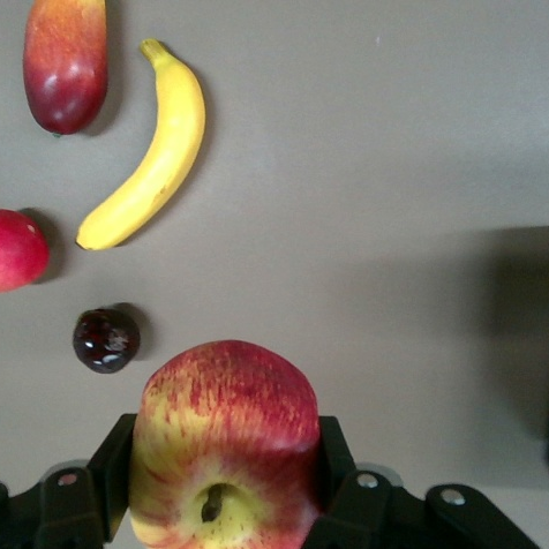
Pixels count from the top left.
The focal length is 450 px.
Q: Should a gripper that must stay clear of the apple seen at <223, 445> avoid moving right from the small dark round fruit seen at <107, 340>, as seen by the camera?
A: yes
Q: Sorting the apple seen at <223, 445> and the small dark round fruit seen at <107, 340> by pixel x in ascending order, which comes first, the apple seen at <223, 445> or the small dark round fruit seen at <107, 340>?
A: the small dark round fruit
